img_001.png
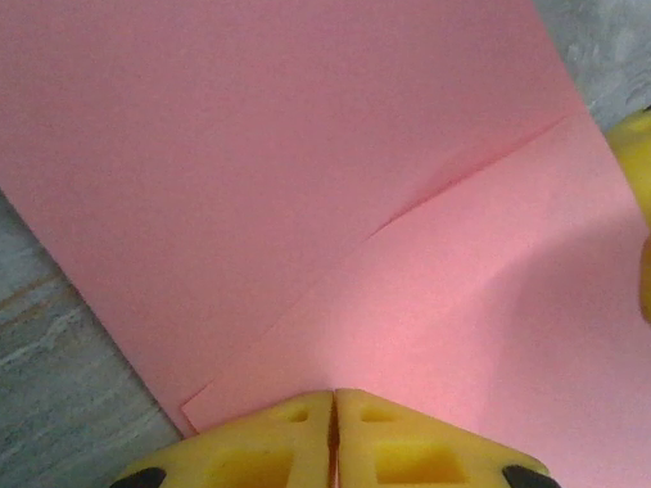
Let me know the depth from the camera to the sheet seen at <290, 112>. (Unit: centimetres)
Its depth is about 7.8 cm.
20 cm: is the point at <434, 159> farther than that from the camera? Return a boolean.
false
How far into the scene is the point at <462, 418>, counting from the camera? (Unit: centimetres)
12.0 cm from the camera.
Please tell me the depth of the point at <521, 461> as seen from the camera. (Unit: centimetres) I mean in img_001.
The camera is 6.5 cm from the point at <521, 461>.
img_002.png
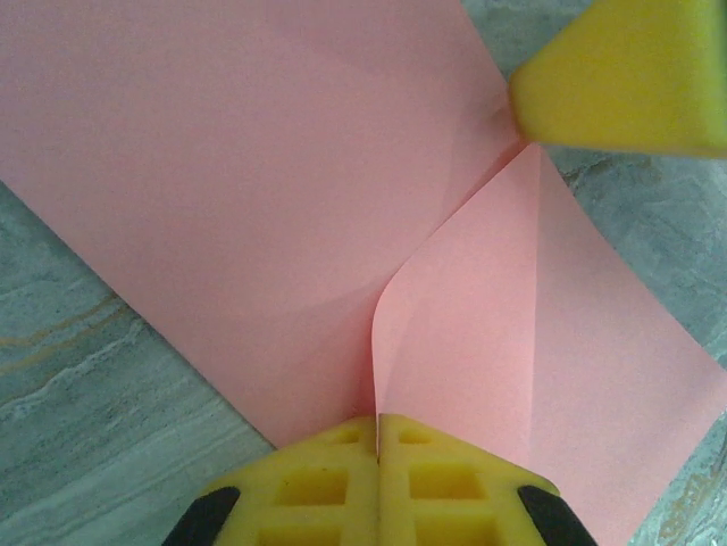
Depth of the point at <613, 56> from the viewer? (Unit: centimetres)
Roughly 7.6 cm.
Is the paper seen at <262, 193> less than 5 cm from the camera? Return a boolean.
false
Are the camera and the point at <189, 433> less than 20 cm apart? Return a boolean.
true
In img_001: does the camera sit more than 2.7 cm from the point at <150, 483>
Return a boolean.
true
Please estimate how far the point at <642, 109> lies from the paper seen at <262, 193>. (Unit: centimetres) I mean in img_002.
The distance is about 6.8 cm.
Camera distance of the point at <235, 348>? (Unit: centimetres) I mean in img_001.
Close to 7.9 cm.
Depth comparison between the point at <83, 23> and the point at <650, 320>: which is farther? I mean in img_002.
That would be the point at <650, 320>.
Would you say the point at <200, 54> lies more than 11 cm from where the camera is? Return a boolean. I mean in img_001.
false
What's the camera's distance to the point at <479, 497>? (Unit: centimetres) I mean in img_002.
6.3 cm, roughly.
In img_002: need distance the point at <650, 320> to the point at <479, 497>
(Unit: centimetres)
About 10.9 cm.
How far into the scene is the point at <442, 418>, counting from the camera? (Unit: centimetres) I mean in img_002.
Around 10.2 cm.
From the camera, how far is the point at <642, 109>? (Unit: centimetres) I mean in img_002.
Somewhere near 7.5 cm.
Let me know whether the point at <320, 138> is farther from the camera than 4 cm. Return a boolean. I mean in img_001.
true
